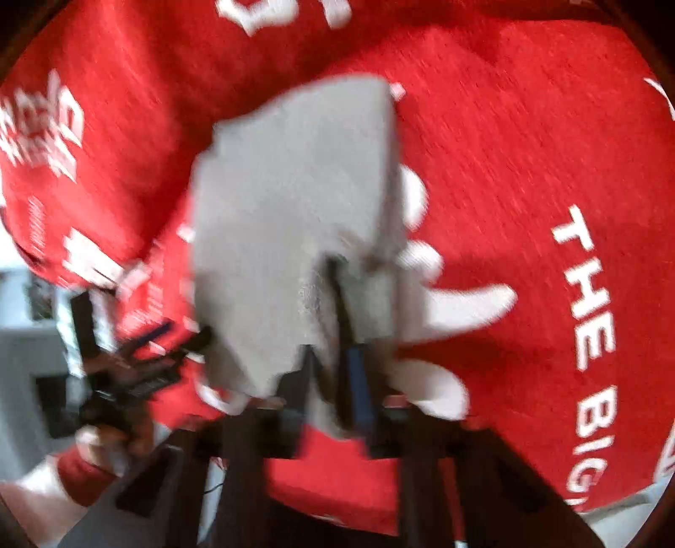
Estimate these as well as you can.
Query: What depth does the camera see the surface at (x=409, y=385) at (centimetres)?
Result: 15.0 centimeters
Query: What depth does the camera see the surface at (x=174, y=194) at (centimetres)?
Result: 34.8 centimeters
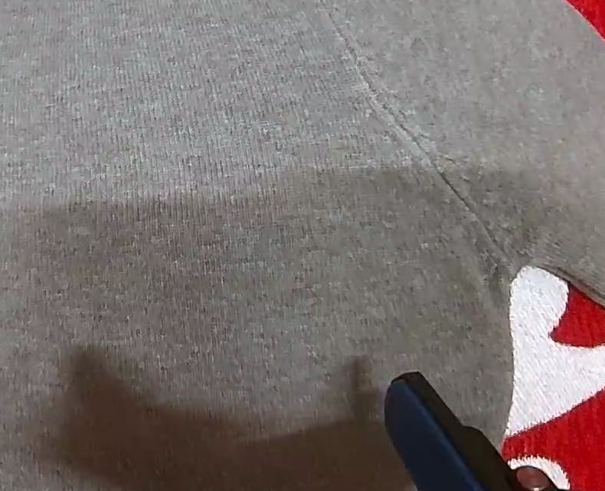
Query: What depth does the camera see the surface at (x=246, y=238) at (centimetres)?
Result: 15.8 centimeters
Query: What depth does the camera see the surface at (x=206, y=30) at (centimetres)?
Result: 16.8 centimeters
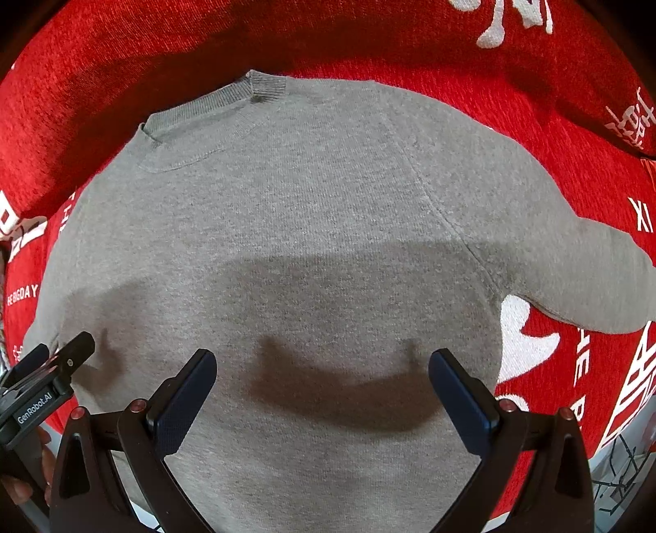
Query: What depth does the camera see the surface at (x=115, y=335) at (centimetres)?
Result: 18.1 centimeters
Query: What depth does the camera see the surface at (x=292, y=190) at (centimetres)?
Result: 17.1 centimeters
